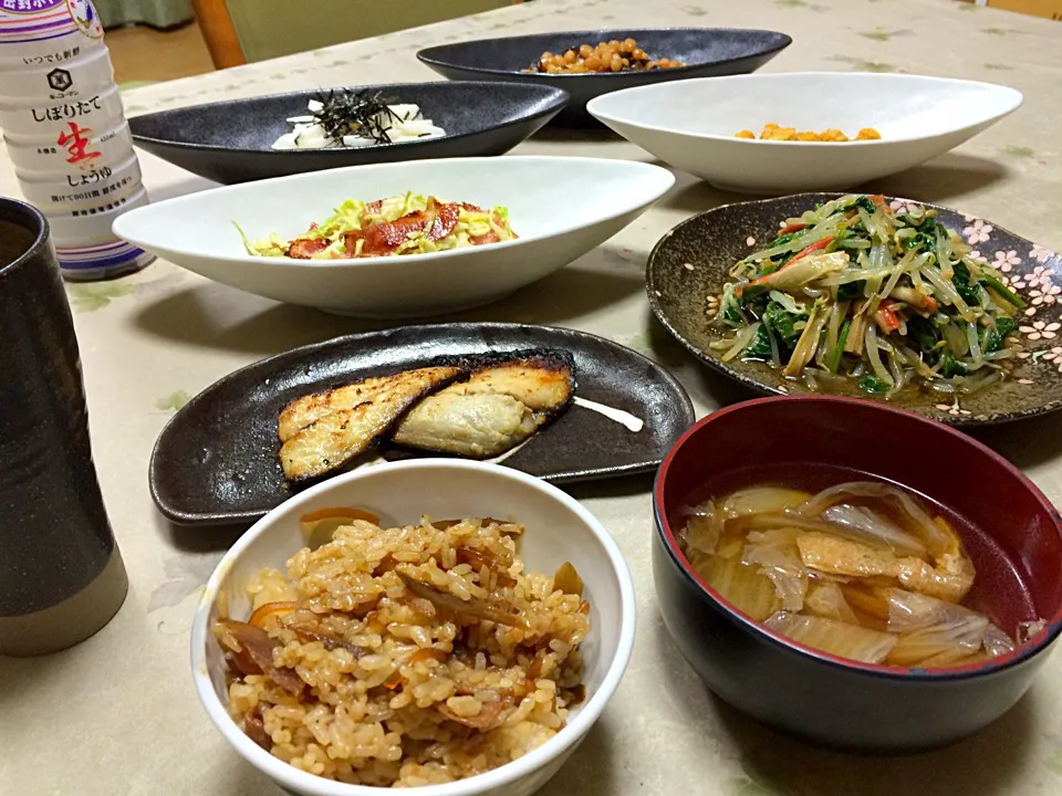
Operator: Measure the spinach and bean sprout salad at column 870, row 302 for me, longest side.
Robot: around 12.0cm
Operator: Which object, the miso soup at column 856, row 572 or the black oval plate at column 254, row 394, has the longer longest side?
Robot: the black oval plate
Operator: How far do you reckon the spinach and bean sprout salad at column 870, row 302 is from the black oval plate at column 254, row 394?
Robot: around 25.0cm
